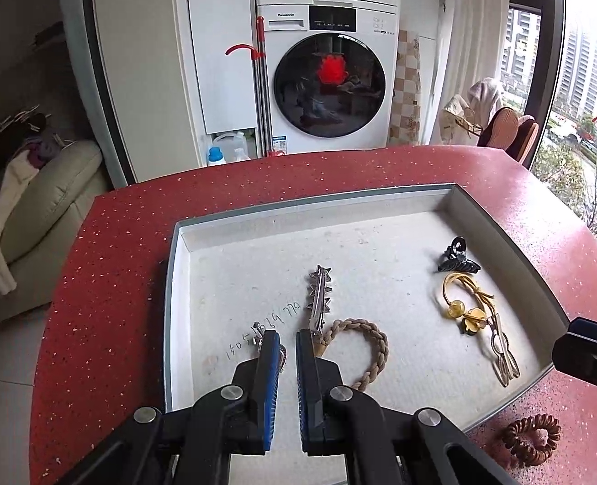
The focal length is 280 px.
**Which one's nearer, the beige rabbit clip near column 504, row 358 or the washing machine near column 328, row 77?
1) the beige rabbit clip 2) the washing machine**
1) the beige rabbit clip

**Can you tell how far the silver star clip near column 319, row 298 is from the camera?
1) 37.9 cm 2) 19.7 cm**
2) 19.7 cm

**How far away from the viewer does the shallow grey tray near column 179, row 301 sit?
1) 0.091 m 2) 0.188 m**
2) 0.188 m

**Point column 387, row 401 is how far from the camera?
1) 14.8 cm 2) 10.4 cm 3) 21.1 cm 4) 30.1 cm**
1) 14.8 cm

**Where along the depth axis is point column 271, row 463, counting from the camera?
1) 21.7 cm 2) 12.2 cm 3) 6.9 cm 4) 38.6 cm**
2) 12.2 cm

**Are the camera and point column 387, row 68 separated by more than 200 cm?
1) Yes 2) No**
2) No

